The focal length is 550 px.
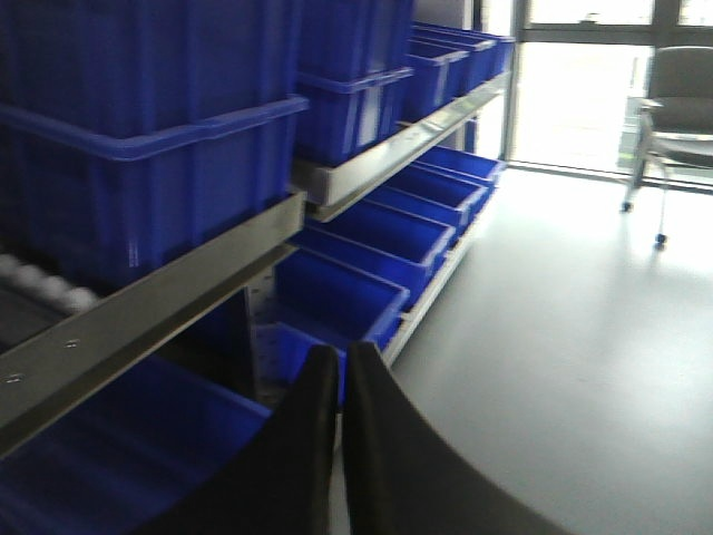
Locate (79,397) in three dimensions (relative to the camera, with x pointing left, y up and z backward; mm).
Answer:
(265, -153, -554)

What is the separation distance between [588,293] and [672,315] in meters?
0.33

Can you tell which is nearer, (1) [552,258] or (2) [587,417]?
(2) [587,417]

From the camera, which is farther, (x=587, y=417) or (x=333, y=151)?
(x=587, y=417)

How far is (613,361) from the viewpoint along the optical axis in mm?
2054

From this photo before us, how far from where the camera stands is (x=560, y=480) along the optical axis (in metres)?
1.56

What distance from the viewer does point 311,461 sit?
0.219 feet

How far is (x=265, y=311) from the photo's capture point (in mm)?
918

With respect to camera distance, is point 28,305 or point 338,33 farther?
point 338,33

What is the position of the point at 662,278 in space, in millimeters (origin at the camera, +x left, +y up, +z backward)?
(-1508, -164, -2660)

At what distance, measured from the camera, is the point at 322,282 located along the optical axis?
146.8 cm

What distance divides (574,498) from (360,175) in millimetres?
1105

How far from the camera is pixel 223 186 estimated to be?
0.69m

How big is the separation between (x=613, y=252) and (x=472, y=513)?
123.41 inches

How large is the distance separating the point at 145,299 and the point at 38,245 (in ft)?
0.53

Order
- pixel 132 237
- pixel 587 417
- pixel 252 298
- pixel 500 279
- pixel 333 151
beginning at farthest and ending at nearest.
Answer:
pixel 500 279, pixel 587 417, pixel 333 151, pixel 252 298, pixel 132 237

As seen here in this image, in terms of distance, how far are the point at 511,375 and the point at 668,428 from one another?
49.1 centimetres

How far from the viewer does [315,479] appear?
0.215 ft

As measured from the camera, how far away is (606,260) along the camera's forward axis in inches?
110.25

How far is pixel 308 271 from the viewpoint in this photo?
58.31 inches

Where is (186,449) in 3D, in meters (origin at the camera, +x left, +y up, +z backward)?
(0.313, -0.406, -1.095)

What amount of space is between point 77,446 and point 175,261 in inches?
25.28

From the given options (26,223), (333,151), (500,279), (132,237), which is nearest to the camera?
(132,237)
